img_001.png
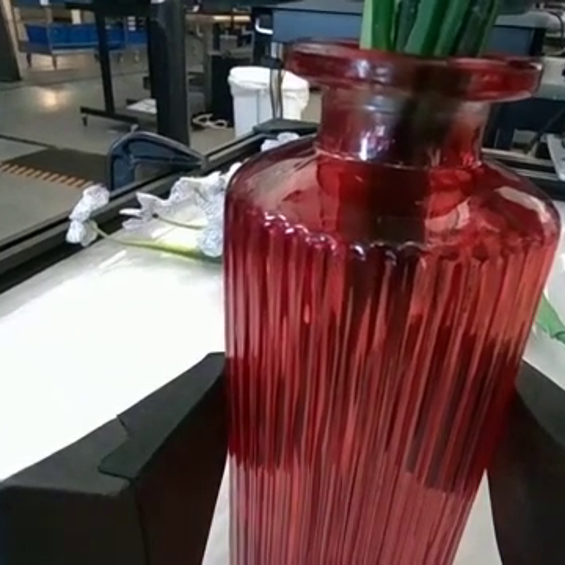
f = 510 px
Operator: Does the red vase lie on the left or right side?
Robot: right
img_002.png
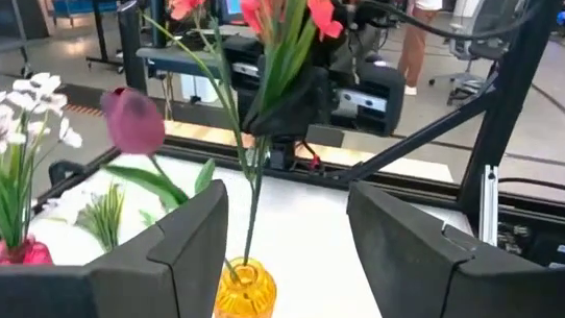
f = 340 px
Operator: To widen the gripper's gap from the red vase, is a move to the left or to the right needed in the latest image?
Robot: right
